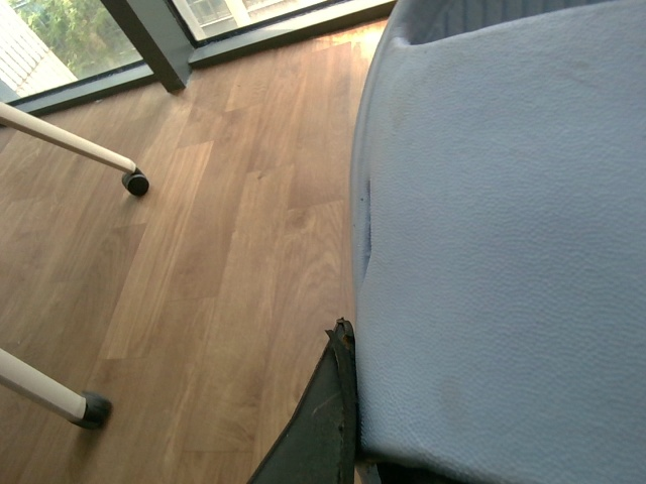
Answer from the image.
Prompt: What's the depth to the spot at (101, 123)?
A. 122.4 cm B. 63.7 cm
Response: A

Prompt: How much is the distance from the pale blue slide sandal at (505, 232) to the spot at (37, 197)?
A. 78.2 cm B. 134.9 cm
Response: B

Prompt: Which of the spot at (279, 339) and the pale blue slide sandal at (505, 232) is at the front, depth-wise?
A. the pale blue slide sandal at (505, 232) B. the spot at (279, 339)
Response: A

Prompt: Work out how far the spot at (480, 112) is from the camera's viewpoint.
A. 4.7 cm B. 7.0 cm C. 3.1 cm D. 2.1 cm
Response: B

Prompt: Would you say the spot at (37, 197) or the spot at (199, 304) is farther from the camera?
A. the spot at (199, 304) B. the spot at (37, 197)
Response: B

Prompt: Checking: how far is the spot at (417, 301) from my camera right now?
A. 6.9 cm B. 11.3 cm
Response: A

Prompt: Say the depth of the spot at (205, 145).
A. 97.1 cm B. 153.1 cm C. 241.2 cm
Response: A

